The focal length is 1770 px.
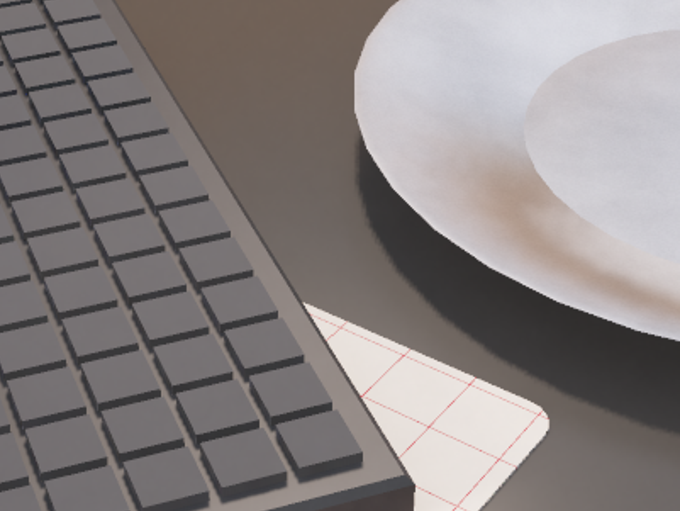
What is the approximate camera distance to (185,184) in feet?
1.664

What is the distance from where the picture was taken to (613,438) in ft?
1.480

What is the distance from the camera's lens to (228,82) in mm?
588

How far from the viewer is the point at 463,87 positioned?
0.567 metres

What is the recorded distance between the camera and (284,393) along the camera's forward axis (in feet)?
1.427

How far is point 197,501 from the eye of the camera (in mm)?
407

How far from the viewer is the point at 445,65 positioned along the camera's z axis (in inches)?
22.58

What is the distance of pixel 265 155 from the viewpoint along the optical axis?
1.813 ft

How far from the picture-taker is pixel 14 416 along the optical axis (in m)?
0.430
